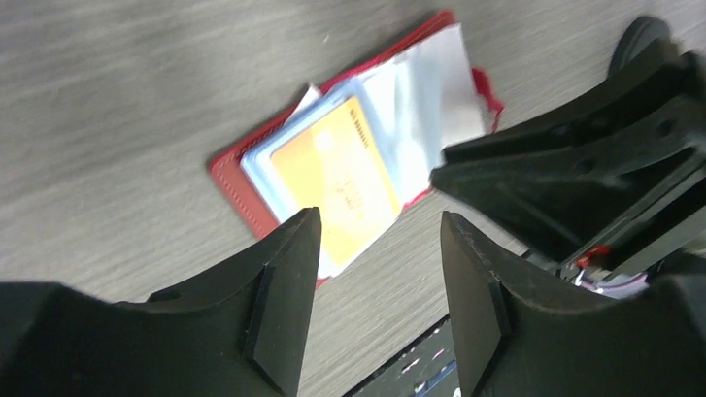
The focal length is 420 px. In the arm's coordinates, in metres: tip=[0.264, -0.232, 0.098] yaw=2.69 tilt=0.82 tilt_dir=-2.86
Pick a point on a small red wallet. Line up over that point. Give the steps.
Small red wallet: at (227, 174)
Going straight down, the gripper lands at: (288, 164)
Gap right in the image ≈ -0.024 m
Gap up in the image ≈ -0.003 m
Image right, in the arm's axes = (cos(yaw), sin(yaw)) = (cos(2.69), sin(2.69)) = (-0.900, 0.436)
Image up, in the arm's axes = (-sin(yaw), cos(yaw)) = (-0.436, -0.900)
Move = gap right × image right + gap up × image up = -0.024 × (-0.900, 0.436) + (-0.003) × (-0.436, -0.900) = (0.023, -0.008) m
New position = tip + move = (0.264, -0.232) + (0.023, -0.008) = (0.287, -0.240) m
Distance to move = √(0.023² + (-0.008)²) = 0.024 m
Lined up before the move (within 0.02 m)? 0.024 ≥ 0.02, so no
